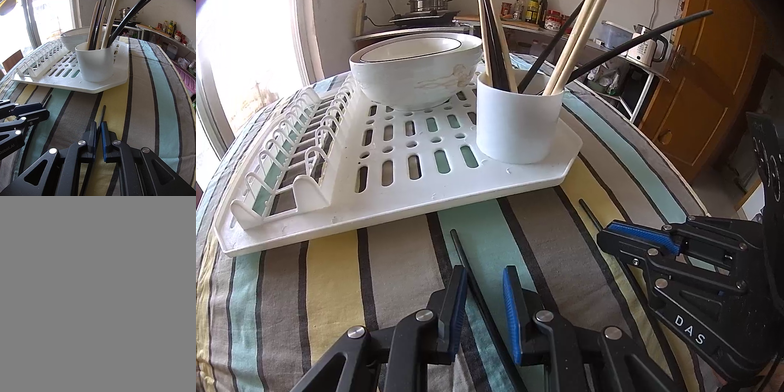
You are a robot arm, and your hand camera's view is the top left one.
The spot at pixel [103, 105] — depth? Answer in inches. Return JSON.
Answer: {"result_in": 5.9}
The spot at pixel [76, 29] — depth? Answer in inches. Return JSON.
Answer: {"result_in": 10.4}
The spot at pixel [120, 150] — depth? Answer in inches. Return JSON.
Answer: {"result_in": 2.6}
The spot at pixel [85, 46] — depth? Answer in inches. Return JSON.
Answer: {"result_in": 6.4}
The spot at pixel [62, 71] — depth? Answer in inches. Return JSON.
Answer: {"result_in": 8.3}
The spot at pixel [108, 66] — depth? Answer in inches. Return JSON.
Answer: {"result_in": 5.9}
